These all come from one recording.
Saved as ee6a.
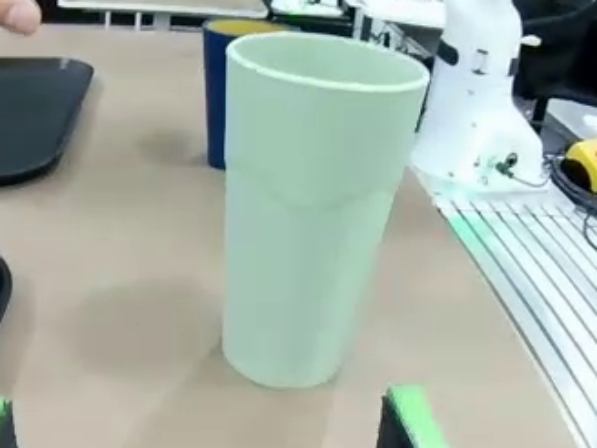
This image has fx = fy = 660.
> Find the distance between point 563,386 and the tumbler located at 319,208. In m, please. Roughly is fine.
About 0.42 metres.
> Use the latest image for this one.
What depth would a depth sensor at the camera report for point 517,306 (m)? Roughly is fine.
About 0.69 metres.
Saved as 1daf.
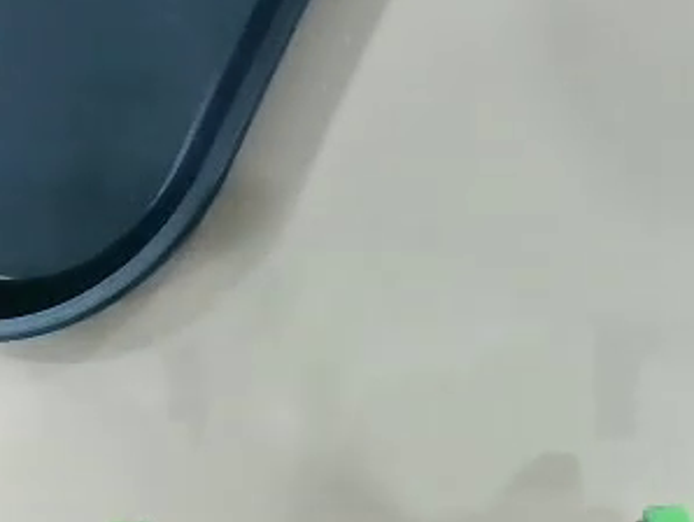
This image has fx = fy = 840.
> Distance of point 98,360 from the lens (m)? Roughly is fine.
About 0.19 metres.
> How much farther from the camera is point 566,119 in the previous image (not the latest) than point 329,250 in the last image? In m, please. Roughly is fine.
2.69 metres.
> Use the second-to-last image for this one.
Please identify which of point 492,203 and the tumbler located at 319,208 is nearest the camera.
The tumbler located at 319,208.
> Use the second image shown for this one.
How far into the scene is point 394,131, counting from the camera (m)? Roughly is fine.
About 0.18 metres.
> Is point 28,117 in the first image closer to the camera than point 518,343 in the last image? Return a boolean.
False
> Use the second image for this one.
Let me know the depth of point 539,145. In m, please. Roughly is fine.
About 0.18 metres.
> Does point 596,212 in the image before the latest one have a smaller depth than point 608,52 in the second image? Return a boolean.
False
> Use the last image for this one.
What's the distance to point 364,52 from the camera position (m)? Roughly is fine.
About 0.19 metres.
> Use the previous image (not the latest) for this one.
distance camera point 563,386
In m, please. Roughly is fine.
About 0.58 metres.
